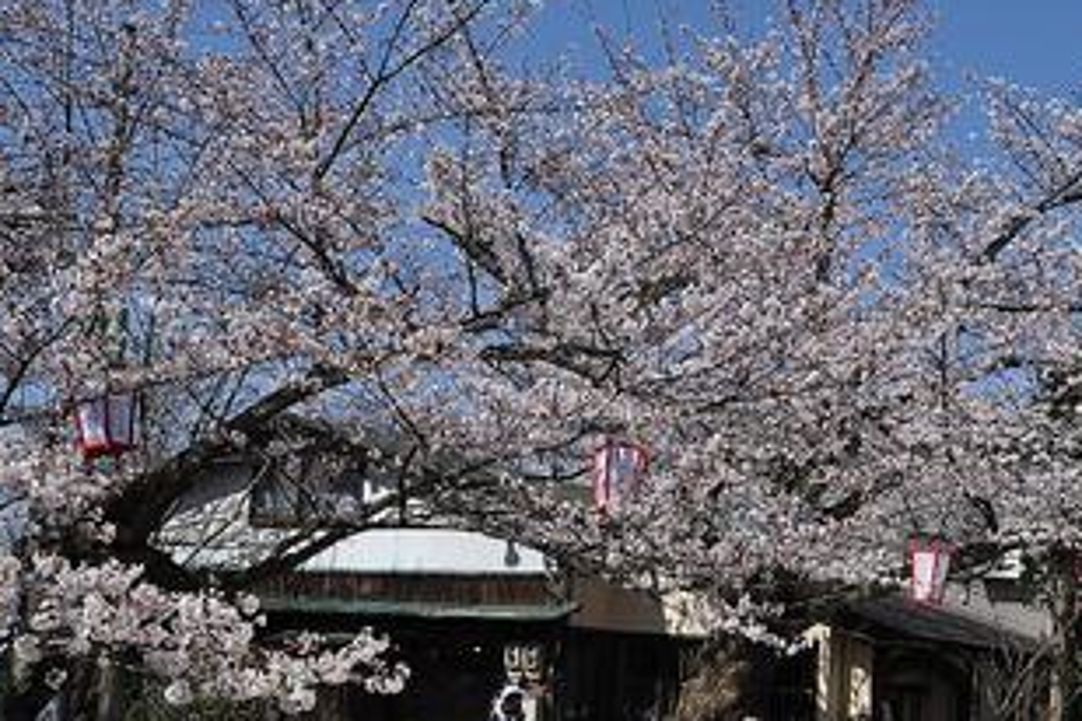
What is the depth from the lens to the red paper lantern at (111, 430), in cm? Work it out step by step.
Edge pixels: (107, 393), (107, 457)
Actual size across the view ~ 28.3 cm
Size in pixels = 457 - 393 = 64 px
Focal length ~ 1960 px
Depth = focal length * actual size / size in pixels = 1960 * 28.3 / 64 = 866.7 cm
